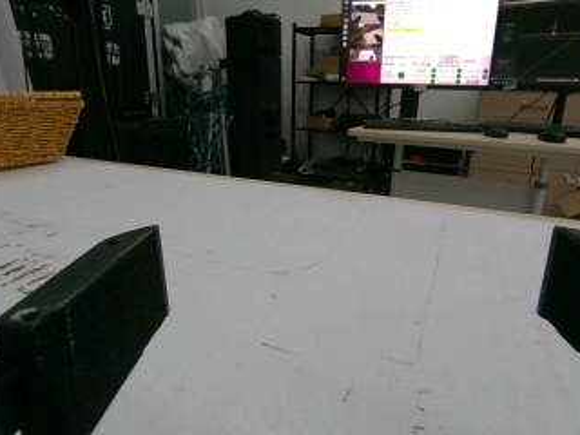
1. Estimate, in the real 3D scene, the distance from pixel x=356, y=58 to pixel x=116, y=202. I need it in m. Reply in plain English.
Approximately 1.48 meters.
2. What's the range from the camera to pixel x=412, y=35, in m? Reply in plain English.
It's about 1.54 meters away.
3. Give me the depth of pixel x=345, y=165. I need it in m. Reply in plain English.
Depth: 3.20 meters.
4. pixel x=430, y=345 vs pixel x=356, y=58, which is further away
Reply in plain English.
Pixel x=356, y=58 is the farther one.
